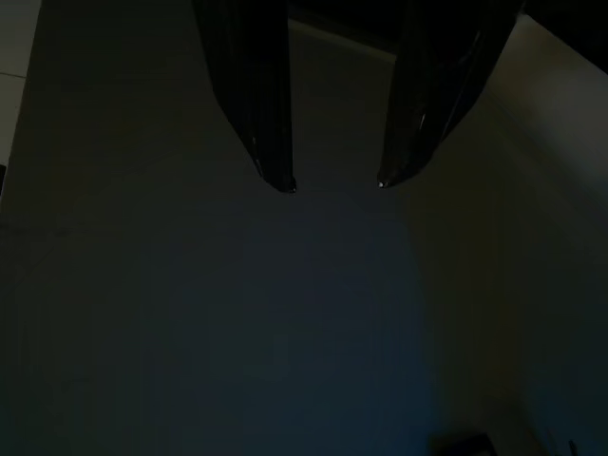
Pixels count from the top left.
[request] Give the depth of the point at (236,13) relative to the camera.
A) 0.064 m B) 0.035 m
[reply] A
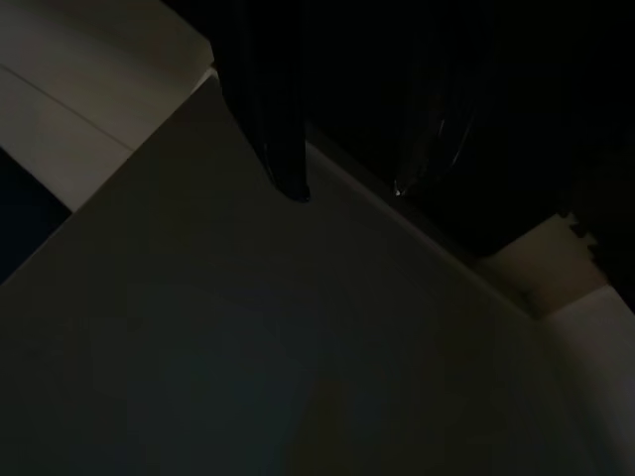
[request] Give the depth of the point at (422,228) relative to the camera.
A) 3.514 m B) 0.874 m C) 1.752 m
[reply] B
